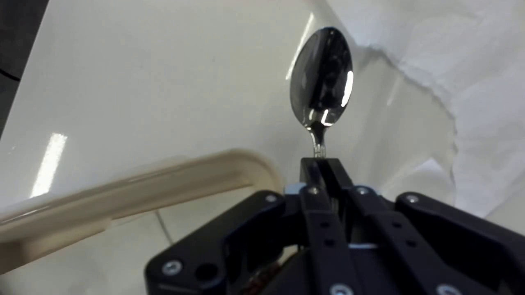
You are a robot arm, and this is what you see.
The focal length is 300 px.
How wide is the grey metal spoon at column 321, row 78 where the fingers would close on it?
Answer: ~3.4 centimeters
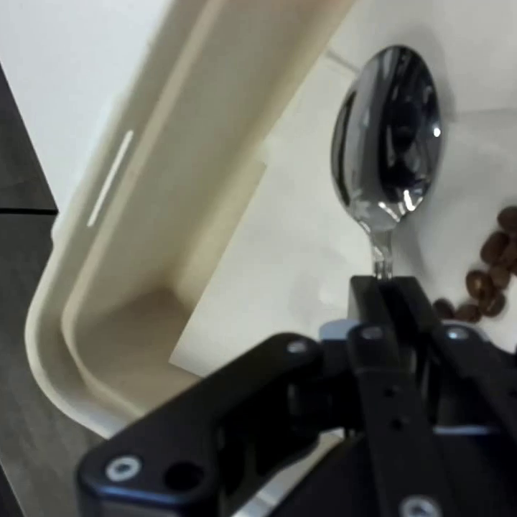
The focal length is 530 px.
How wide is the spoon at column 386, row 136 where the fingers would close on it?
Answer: ~3.4 centimeters
